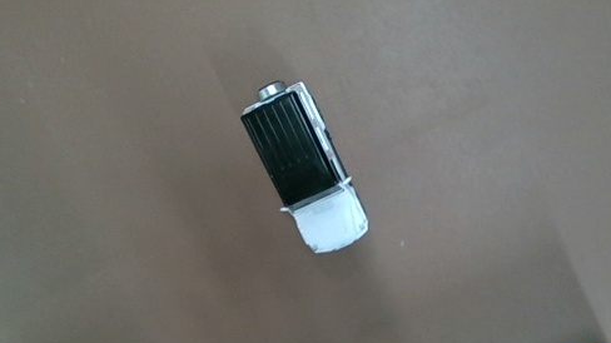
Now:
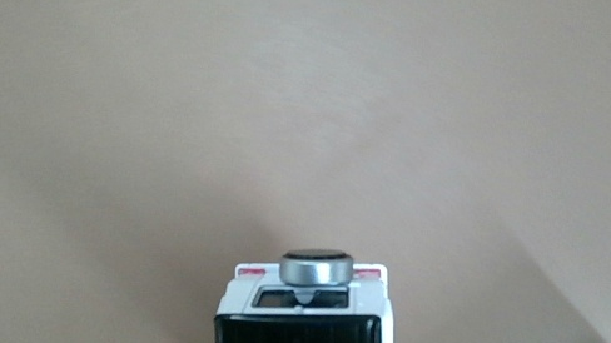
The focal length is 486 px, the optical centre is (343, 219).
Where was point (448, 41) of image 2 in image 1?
[552, 45]
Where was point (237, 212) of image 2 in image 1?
[333, 141]
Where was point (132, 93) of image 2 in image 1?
[277, 21]
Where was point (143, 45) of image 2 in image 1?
out of view
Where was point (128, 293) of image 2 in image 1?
[230, 182]
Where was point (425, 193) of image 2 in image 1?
[490, 169]
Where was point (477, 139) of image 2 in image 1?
[550, 136]
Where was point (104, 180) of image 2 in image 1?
[236, 87]
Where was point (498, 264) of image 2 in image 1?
[534, 247]
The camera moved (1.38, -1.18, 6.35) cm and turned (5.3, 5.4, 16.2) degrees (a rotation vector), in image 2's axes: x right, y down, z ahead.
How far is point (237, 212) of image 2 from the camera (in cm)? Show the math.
In image 1: (333, 141)
Lens distortion: small
Without the rotation = (333, 141) rotated by (-5.3, -5.4, -16.2) degrees = (273, 198)
Shift in x = 273 − 237 = 36 px
Pixels from centre = 273 − 343 = -70 px
Depth = (focal length × move right − pixels from centre × move ahead) ÷ shift = (486 × 1.38 − (-70) × 6.35) ÷ 36 = (670.68 − (-444.5)) ÷ 36 = 1115.18 ÷ 36 = 31.0 cm
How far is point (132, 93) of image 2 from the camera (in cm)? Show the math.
In image 1: (277, 21)
Lens distortion: small
Without the rotation = (277, 21) rotated by (-5.3, -5.4, -16.2) degrees = (187, 99)
Shift in x = 187 − 132 = 55 px
Pixels from centre = 187 − 343 = -156 px
Depth = (focal length × move right − pixels from centre × move ahead) ÷ shift = (486 × 1.38 − (-156) × 6.35) ÷ 55 = (670.68 − (-990.6)) ÷ 55 = 1661.28 ÷ 55 = 30.2 cm
